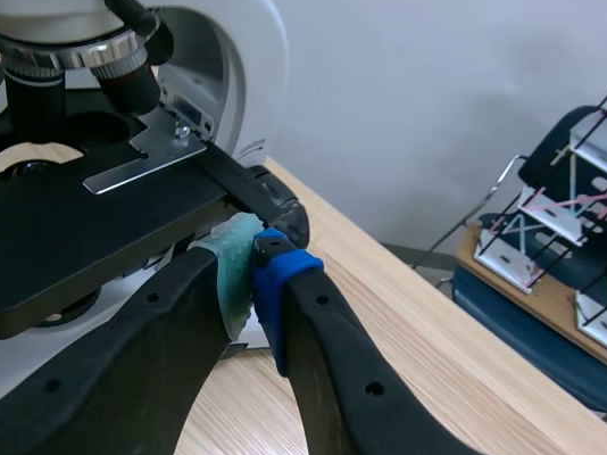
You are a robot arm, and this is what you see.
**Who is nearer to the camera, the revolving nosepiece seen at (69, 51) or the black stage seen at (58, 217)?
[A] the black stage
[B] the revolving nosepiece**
[B]

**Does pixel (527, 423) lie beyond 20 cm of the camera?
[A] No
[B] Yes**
[B]

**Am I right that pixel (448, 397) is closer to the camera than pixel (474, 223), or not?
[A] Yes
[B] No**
[A]

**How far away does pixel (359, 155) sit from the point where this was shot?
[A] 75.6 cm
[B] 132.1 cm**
[B]

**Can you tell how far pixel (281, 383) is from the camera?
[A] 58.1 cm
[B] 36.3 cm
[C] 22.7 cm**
[B]

